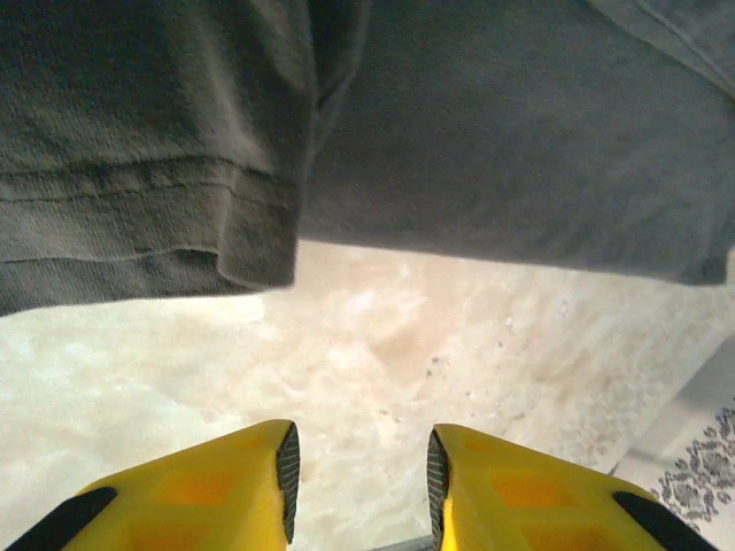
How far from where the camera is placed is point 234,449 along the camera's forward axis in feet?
0.25

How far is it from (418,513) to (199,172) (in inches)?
12.10

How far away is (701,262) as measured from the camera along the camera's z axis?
348 mm

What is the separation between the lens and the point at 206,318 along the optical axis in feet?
0.48

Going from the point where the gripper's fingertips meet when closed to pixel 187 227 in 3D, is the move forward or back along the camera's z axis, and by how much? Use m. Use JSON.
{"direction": "forward", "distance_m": 0.023}

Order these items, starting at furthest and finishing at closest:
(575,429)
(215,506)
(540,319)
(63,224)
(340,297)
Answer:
(575,429) > (540,319) > (340,297) > (63,224) > (215,506)

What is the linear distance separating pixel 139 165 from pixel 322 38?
54 millimetres

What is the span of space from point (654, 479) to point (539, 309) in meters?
0.57

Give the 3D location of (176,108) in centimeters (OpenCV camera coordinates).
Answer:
(-4.2, -3.9, 10.4)

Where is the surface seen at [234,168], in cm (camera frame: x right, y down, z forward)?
(-3.1, -2.8, 11.2)

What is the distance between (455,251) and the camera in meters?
0.18

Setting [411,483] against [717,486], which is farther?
[717,486]

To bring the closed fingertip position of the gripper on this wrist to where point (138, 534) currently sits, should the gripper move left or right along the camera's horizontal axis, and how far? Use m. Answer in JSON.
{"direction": "left", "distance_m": 0.030}

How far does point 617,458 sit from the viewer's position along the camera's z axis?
1.933 ft

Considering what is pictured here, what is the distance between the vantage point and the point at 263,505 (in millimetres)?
65

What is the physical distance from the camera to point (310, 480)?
0.23 m

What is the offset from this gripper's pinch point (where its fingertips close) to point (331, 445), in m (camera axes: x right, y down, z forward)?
(-0.015, 0.049, 0.131)

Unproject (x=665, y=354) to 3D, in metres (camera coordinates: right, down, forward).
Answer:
(0.309, 0.076, 0.452)

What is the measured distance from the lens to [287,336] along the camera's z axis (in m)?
0.17

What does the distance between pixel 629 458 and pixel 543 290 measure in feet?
1.90

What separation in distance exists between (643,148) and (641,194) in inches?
1.34

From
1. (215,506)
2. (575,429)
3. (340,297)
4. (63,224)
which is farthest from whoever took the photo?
(575,429)

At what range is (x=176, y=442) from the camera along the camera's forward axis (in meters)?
0.17

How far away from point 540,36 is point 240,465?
16.4 cm

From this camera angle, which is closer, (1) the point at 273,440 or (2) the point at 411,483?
(1) the point at 273,440

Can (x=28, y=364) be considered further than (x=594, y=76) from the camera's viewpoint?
No

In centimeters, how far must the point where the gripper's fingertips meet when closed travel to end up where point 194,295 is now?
6.9
